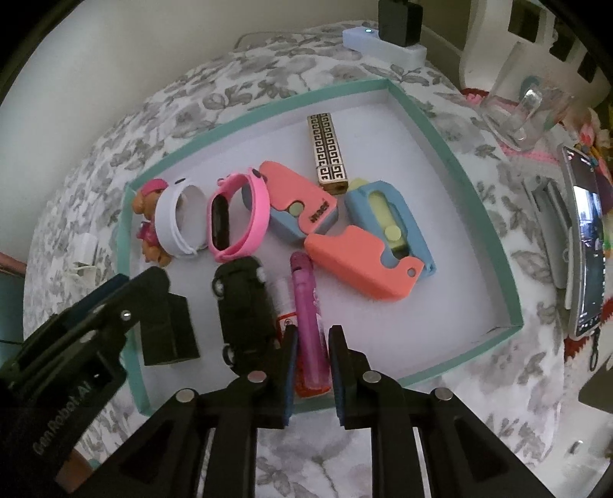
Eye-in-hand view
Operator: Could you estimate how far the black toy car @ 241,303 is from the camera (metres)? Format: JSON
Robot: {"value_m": 0.134}
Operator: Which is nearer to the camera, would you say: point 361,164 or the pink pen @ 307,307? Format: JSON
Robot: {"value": "pink pen @ 307,307"}
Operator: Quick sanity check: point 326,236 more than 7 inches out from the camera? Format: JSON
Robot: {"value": false}
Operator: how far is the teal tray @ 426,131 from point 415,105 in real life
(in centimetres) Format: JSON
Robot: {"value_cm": 2.5}
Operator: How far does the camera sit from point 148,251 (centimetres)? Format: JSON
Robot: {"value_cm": 16.6}
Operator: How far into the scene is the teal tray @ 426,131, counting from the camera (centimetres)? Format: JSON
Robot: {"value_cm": 14.6}
